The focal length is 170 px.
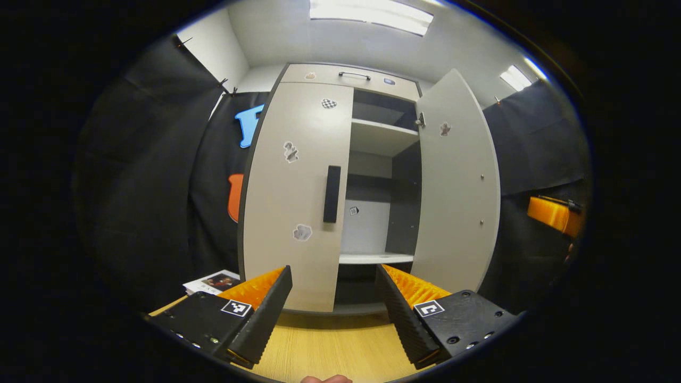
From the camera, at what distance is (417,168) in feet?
1.63

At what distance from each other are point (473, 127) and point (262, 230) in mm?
536

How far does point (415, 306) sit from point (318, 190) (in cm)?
34.6

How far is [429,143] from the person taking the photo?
0.41m

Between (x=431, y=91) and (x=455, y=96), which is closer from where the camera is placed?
(x=455, y=96)

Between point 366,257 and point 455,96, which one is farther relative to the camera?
point 366,257

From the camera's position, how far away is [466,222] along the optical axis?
0.881 ft

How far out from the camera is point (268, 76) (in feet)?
4.10

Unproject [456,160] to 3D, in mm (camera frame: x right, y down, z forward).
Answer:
(260, -85, 307)

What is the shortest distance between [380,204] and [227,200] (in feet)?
2.42

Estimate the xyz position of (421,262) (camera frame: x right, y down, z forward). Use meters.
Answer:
(0.228, 0.216, 0.399)

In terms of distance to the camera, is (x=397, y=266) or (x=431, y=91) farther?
(x=397, y=266)

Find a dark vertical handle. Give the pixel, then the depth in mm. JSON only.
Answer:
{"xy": [331, 193], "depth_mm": 365}

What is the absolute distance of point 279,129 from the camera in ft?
1.28

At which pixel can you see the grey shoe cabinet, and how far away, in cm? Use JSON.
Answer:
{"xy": [298, 159], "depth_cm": 39.2}

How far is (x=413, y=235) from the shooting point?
0.48 meters

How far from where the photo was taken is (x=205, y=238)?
0.66 meters

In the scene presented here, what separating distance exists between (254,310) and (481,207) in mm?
355

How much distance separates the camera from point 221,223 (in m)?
0.70
